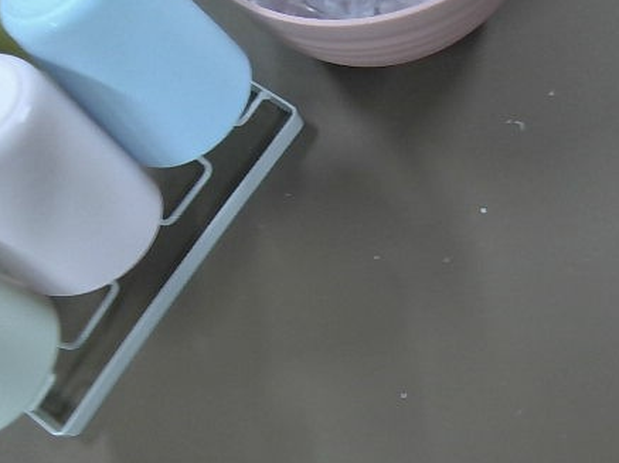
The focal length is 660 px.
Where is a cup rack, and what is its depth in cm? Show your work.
Position in the image: (108, 322)
Edges: (30, 416), (267, 89)
Apparent size = √((267 − 30)² + (416 − 89)²) = 404 px
Physical size ≈ 22.6 cm
Distance from the camera = focal length × physical size / apparent size = 660 × 22.6 / 404 = 36.9 cm
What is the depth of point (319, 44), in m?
0.32
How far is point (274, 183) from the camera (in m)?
0.38
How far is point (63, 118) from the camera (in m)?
0.24
